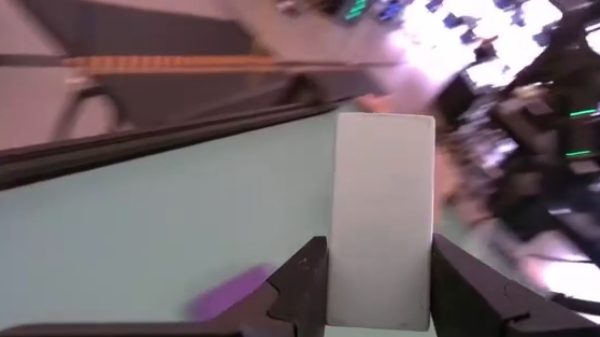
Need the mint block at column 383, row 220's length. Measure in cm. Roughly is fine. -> Around 6 centimetres.
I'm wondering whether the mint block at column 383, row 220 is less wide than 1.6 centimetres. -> No.
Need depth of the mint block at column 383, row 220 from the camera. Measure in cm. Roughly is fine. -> Around 10 centimetres.
